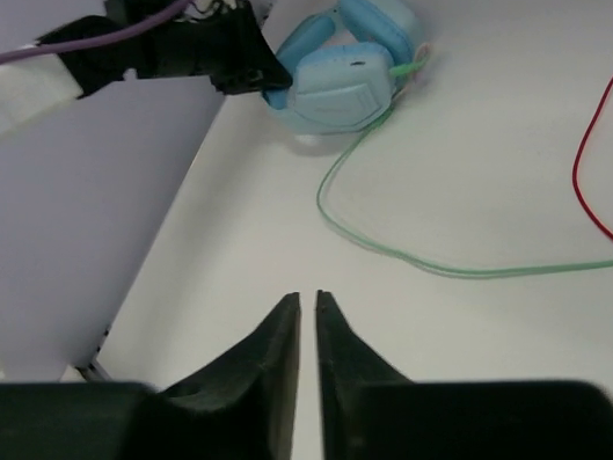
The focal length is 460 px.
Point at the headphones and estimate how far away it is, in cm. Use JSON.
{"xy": [347, 84], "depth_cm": 49.2}
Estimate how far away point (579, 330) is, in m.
0.318
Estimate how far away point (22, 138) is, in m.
0.657
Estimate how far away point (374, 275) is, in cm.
44.7
